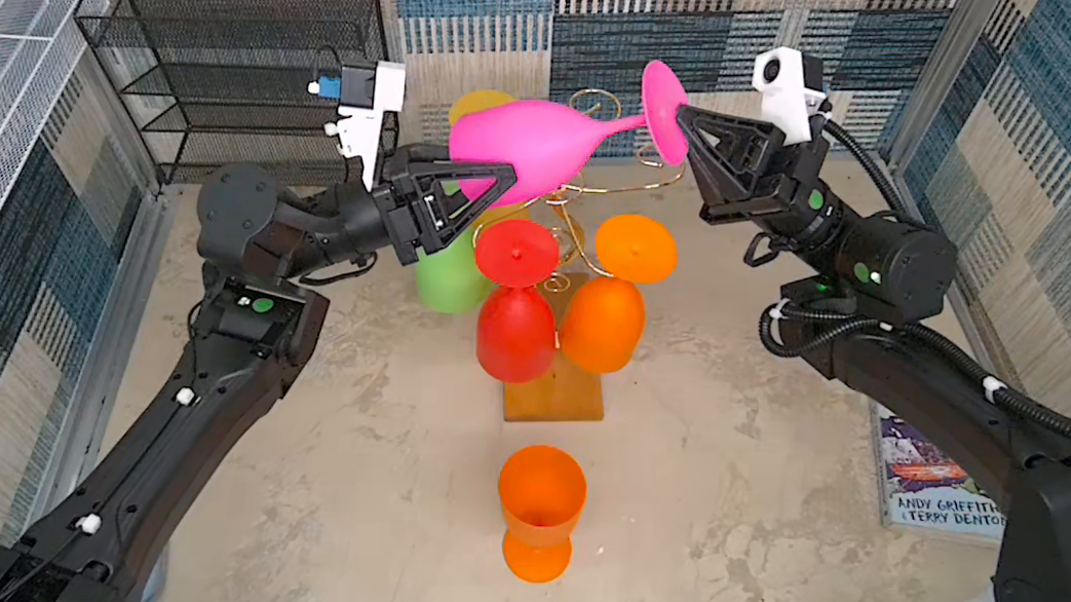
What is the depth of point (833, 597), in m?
0.83
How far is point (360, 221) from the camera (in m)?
0.58
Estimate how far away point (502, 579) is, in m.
0.84
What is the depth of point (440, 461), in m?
0.92
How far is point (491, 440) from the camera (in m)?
0.95
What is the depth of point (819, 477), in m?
0.91
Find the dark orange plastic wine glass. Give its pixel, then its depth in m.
(542, 492), 0.796 m
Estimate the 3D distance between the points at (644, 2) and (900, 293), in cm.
63.6
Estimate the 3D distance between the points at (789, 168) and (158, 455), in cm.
46.9
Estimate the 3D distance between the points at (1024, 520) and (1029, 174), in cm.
67.6
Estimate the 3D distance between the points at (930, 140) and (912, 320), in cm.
76.5
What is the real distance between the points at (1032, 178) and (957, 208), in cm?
16.5
